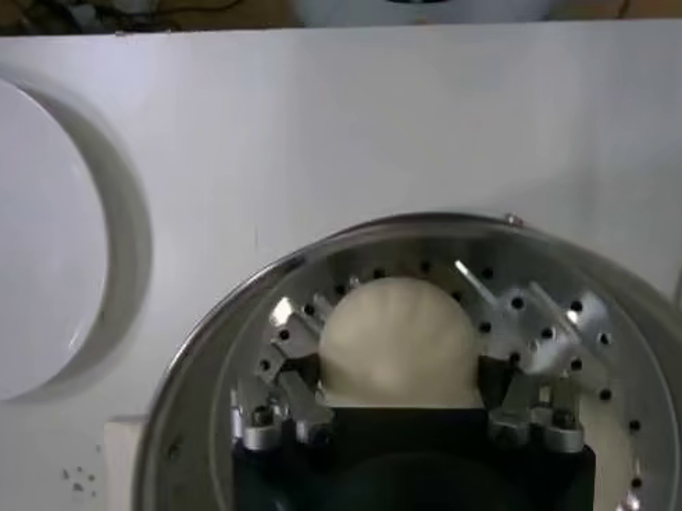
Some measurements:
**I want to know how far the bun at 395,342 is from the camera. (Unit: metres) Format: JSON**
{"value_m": 0.217}

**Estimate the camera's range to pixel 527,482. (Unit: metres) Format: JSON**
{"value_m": 0.123}

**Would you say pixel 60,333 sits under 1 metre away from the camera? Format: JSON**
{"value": true}

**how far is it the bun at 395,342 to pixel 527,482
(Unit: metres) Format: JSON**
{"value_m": 0.099}

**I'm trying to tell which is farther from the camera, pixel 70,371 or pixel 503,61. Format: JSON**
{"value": "pixel 70,371"}

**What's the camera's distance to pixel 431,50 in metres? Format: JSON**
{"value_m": 0.386}

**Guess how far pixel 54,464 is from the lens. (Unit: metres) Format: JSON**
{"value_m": 0.499}

